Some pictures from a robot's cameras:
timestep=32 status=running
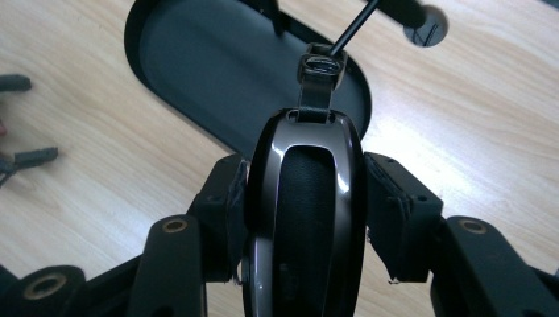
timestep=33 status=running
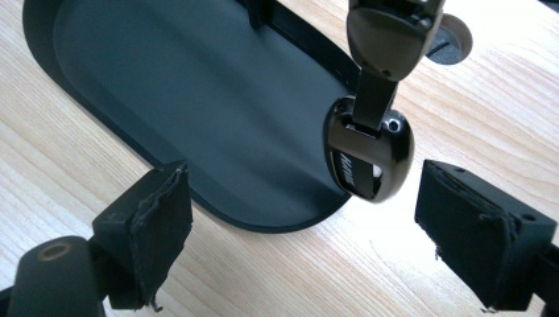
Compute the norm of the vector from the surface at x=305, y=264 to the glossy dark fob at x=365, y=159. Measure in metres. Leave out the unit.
0.105
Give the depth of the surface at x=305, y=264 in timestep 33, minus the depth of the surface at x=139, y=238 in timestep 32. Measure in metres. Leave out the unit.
-0.123
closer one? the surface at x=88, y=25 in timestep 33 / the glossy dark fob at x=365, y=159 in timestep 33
glossy dark fob at x=365, y=159 in timestep 33
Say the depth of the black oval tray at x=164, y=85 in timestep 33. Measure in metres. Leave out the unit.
0.240
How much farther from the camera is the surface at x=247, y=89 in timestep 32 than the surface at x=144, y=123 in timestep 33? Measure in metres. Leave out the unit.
0.103
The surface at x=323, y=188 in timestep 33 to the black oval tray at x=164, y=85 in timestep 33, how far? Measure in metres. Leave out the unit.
0.157
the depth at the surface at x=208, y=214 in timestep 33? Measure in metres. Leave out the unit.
0.224
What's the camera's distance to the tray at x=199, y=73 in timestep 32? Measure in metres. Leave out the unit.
0.344
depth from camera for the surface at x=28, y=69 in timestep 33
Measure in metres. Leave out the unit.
0.242
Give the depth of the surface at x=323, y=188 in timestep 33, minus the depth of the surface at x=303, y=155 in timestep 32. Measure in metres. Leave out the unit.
0.135
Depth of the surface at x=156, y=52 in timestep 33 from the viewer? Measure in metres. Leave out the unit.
0.245
